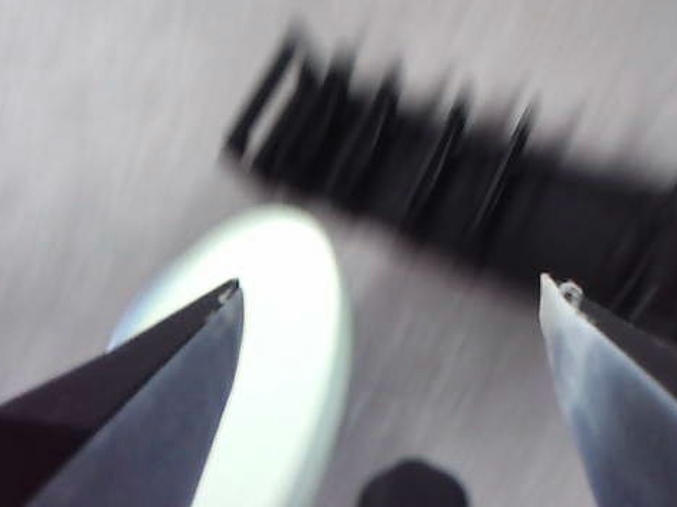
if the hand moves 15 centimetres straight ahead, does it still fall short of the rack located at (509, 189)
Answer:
yes
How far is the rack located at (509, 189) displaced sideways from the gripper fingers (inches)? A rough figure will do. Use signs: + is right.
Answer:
3
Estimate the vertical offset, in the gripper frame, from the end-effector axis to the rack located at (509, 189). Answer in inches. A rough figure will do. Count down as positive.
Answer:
5
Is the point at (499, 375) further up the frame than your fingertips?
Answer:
no
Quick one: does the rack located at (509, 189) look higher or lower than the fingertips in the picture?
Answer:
higher
